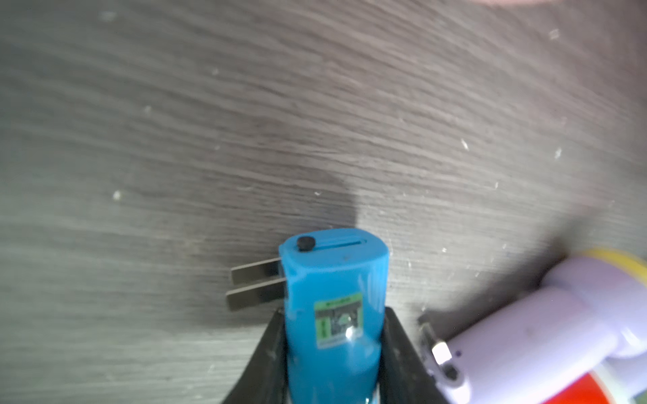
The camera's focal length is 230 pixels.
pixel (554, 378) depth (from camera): 0.107 m
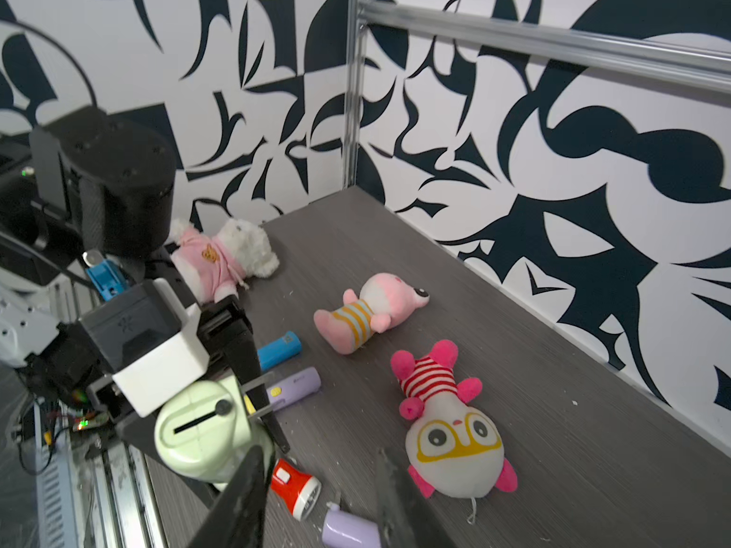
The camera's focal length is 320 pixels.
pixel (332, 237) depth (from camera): 0.794 m
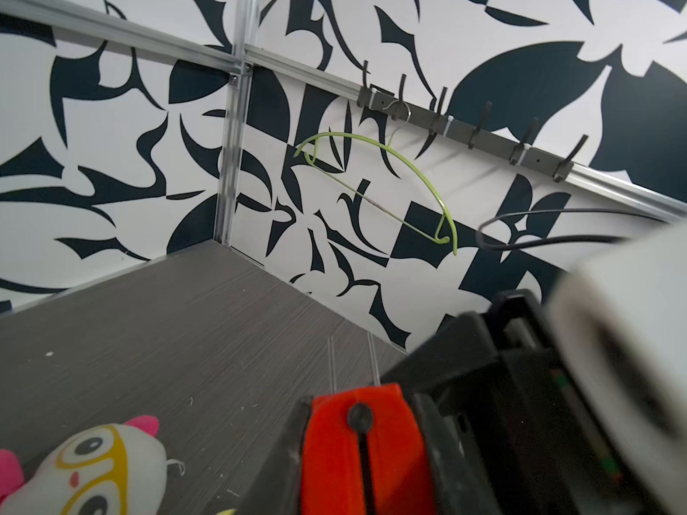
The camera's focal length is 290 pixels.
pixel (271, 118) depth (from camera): 0.719 m
